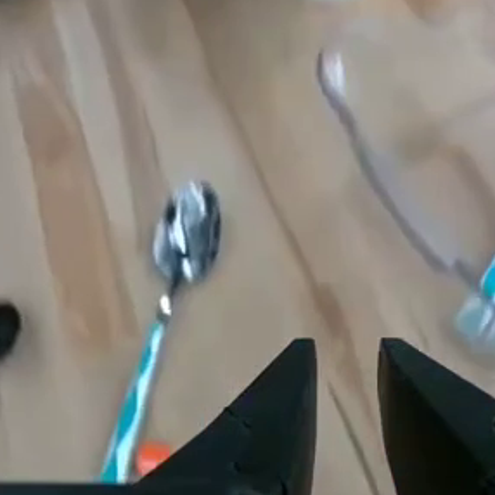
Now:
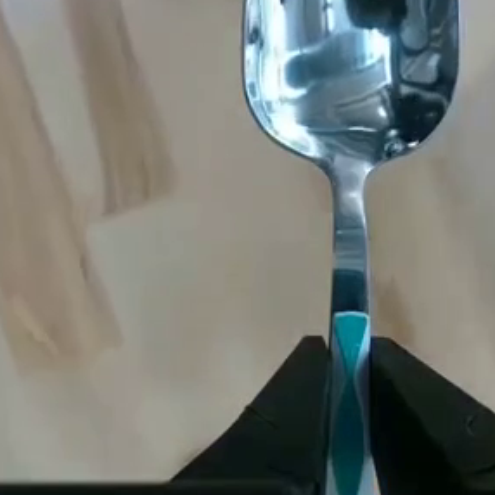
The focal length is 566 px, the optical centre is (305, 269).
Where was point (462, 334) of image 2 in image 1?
[381, 312]
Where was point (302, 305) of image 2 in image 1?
[260, 298]
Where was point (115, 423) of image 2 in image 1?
[127, 386]
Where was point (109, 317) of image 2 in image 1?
[130, 314]
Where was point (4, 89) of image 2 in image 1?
[82, 185]
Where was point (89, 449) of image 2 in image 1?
[107, 405]
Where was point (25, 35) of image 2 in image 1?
[98, 156]
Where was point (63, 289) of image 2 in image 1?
[102, 298]
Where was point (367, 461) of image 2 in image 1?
on the gripper
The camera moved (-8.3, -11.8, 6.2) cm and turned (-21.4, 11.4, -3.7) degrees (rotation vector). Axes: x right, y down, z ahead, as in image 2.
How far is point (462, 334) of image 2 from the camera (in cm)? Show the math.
Match in image 1: (381, 312)
Lens distortion: small
Corrected for the turn = (381, 312) rotated by (21.4, -11.4, 3.7) degrees = (271, 97)
Shift in y = 97 - 334 = -237 px
Pixels from centre = 97 - 269 = -172 px
Depth = (focal length · move down - pixels from centre · move ahead) / shift = (566 · (-11.8) - (-172) · 6.2) / (-237) = (-6678.8 - (-1066.4)) / (-237) = -5612.4 / (-237) = 23.7 cm
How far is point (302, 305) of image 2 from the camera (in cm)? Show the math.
Match in image 1: (260, 298)
Lens distortion: small
Corrected for the turn = (260, 298) rotated by (21.4, -11.4, 3.7) degrees = (142, 69)
Shift in y = 69 - 305 = -236 px
Pixels from centre = 69 - 269 = -200 px
Depth = (focal length · move down - pixels from centre · move ahead) / shift = (566 · (-11.8) - (-200) · 6.2) / (-236) = (-6678.8 - (-1240)) / (-236) = -5438.8 / (-236) = 23.0 cm
